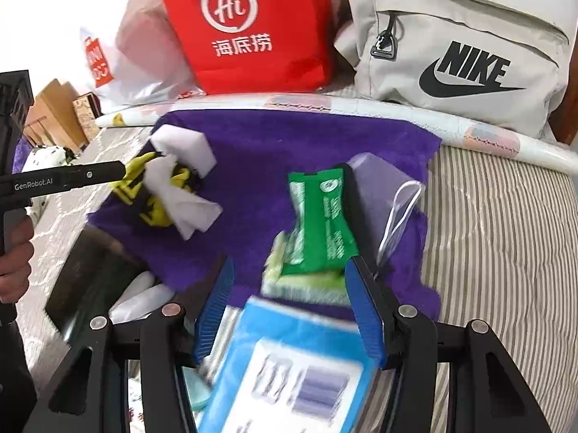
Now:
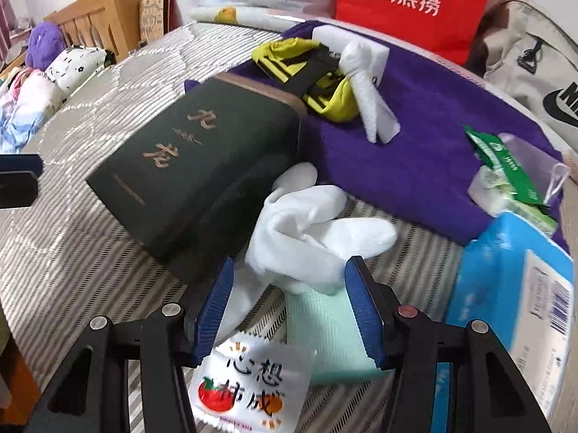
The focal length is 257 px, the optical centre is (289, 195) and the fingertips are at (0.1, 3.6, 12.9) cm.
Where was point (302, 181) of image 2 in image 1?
[136, 289]
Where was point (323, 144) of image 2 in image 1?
[145, 260]
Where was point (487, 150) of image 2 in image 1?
[302, 203]
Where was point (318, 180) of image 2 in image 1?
[154, 281]
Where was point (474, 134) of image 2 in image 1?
[302, 181]
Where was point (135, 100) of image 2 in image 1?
[71, 227]
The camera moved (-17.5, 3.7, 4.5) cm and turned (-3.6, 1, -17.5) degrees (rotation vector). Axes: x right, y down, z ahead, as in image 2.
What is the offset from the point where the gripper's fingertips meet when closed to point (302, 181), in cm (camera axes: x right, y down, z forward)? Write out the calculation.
Same point in image 1: (136, 289)
Lens distortion: too large to triangulate
Depth ≈ 15.8 cm
Right of the camera = (x - centre x) × depth / focal length = (302 - 289) × 15.8 / 257 = 0.8 cm
Down from the camera = (y - centre y) × depth / focal length = (181 - 195) × 15.8 / 257 = -0.9 cm
Offset = (right, down, depth) - fingertips = (0.8, -0.9, 15.8) - (0.1, 3.6, 12.9) = (0.7, -4.5, 2.9) cm
Is that point where the fingertips would close? no
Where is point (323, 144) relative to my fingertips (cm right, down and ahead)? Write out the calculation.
Same point in image 1: (145, 260)
Lens distortion: too large to triangulate
Depth ≈ 16.6 cm
Right of the camera = (x - centre x) × depth / focal length = (323 - 289) × 16.6 / 257 = 2.2 cm
Down from the camera = (y - centre y) × depth / focal length = (144 - 195) × 16.6 / 257 = -3.3 cm
Offset = (right, down, depth) - fingertips = (2.2, -3.3, 16.6) - (0.1, 3.6, 12.9) = (2.1, -6.9, 3.7) cm
Is that point where the fingertips would close? no
